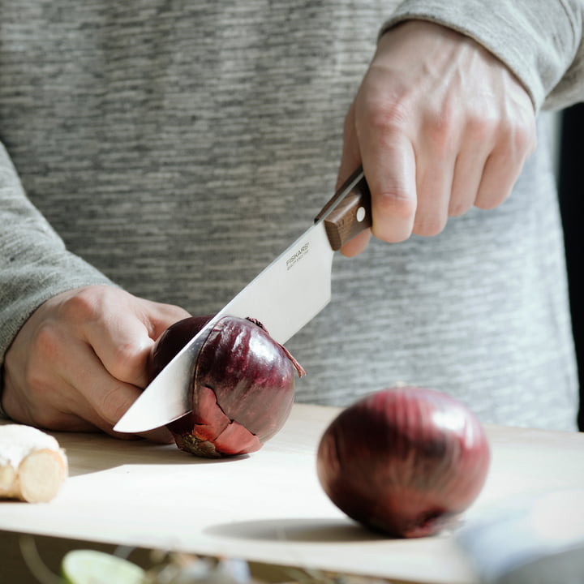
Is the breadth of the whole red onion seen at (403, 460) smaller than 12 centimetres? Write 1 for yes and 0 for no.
1
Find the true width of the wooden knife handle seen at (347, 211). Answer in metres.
0.028 metres.
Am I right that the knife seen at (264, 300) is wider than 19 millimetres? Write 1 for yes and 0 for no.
1
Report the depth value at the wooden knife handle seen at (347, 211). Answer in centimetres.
74.0 centimetres.
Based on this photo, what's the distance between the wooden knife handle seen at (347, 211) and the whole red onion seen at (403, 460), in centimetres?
23.6 centimetres.
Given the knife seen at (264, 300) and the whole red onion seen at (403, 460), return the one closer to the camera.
The whole red onion.
